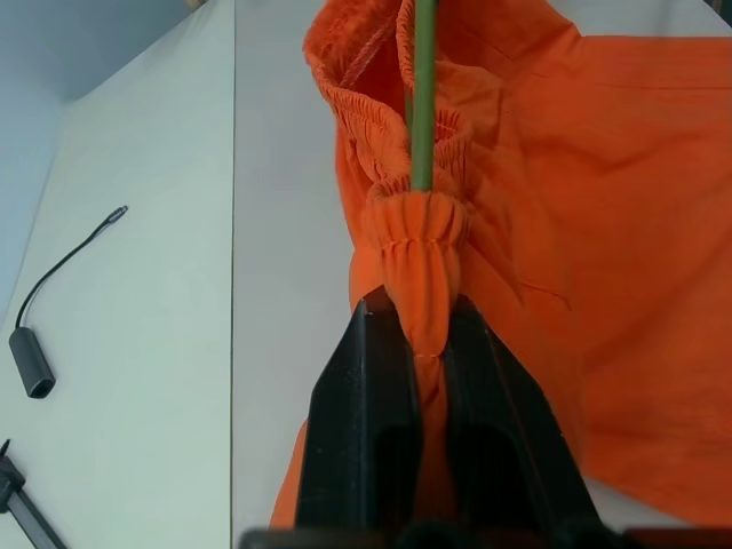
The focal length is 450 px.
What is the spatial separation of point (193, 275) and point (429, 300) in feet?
1.25

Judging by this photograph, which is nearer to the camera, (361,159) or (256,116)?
(361,159)

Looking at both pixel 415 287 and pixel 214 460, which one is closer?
pixel 415 287

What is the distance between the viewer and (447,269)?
0.08 metres

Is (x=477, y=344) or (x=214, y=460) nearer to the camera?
(x=477, y=344)

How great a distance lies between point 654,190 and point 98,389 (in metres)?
0.47

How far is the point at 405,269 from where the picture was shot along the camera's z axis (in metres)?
0.08

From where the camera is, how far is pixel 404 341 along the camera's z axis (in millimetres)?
71

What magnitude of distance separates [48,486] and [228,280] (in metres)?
0.25

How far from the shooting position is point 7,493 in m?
0.39

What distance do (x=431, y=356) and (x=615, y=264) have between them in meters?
0.20

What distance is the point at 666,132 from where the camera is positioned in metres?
0.25

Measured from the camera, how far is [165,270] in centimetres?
44.1

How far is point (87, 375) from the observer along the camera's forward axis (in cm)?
43.6

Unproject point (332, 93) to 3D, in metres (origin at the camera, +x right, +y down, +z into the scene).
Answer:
(-0.010, -0.054, 0.131)

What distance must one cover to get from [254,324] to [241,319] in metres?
0.02

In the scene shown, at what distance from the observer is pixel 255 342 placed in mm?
338

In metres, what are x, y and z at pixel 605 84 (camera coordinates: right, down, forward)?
(0.140, -0.113, 0.261)

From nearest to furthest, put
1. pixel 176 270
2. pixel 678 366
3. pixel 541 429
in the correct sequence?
1. pixel 541 429
2. pixel 678 366
3. pixel 176 270

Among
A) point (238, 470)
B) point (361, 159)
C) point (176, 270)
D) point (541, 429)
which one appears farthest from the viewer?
point (176, 270)

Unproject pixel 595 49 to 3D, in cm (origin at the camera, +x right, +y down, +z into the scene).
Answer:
(13.8, -13.7, 27.0)

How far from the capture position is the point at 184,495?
12.34 inches

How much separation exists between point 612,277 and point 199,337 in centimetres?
30.6
